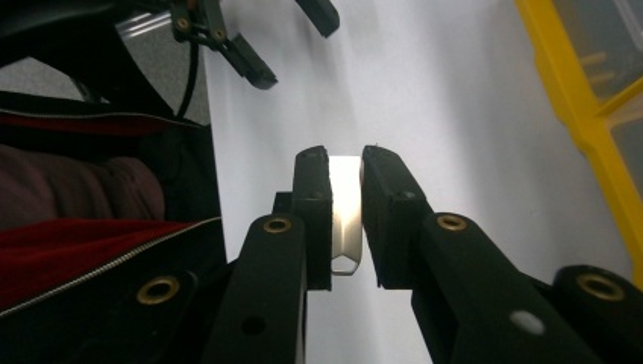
**Which of the point at 360,301 or the point at 352,231 is the shorter distance from the camera? Reply in plain English.**
That's the point at 352,231.

**From where this photo was taken, how far away is the point at 621,88? Round it. Reply in plain English.**
8 inches or so.

**Find the depth of the zipper located at 105,269. Round it. Reply in plain English.**
Approximately 10 inches.

**Report the depth value at the point at 408,134. Round it. Reply in plain English.**
That's 11 inches.

**Pick the nearer of the point at 349,304 and the point at 146,176. Reply in plain English.**
The point at 349,304 is in front.

**How much distance separates the camera from the point at 282,188? Round it. Reply in plain English.**
It's 11 inches away.

